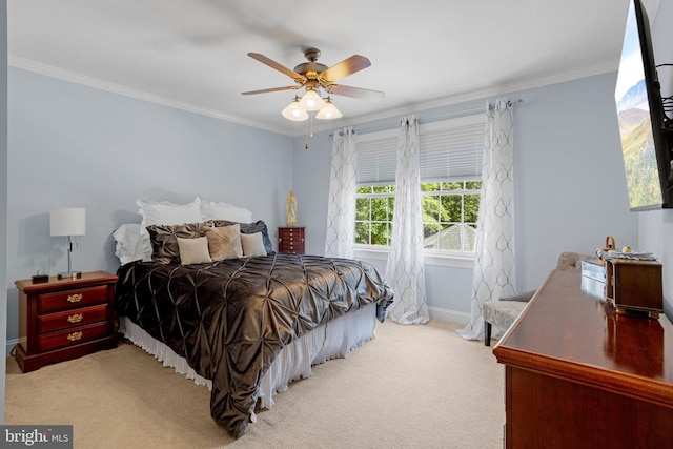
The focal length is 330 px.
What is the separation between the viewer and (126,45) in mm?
2645

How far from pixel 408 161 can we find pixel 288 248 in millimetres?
2119

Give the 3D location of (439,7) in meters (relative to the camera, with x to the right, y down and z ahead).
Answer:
(0.66, -1.40, 2.15)

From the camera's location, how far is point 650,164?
1208mm

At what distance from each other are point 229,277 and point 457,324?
265 centimetres

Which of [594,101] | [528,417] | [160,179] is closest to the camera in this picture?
[528,417]

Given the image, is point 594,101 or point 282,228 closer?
point 594,101

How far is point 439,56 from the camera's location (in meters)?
2.81

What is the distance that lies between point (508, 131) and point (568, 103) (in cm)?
54

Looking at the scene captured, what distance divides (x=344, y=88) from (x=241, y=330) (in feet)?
6.58

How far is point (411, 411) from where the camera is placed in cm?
211

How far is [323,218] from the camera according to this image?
16.5 feet

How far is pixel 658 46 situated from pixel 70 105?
441cm

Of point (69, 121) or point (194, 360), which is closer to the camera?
point (194, 360)

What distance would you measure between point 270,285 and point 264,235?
1.91m

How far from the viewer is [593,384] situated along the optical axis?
0.73 meters

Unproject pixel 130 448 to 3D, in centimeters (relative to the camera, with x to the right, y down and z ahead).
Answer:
(-108, 118, 175)

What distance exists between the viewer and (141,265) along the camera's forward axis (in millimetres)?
3051

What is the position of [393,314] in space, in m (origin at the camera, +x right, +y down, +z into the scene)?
(0.68, 1.08, 3.97)

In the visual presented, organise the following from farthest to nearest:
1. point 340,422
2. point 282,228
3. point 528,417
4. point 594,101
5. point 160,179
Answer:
1. point 282,228
2. point 160,179
3. point 594,101
4. point 340,422
5. point 528,417

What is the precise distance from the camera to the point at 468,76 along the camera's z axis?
10.5ft

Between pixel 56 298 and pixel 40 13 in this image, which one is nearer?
pixel 40 13

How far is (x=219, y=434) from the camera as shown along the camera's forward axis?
188 centimetres
